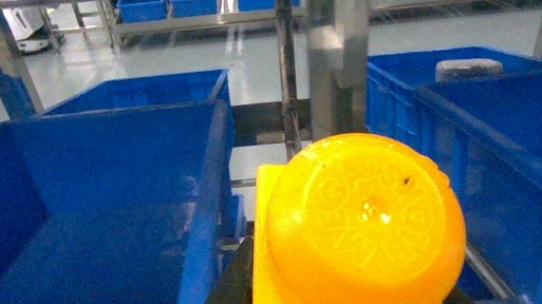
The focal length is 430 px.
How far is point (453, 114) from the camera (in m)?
0.537
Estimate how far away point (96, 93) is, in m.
1.022
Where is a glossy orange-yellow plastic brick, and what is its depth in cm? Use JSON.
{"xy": [361, 238], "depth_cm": 6.1}
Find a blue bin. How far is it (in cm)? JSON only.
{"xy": [79, 230], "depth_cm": 66.1}
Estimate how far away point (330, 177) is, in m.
0.065
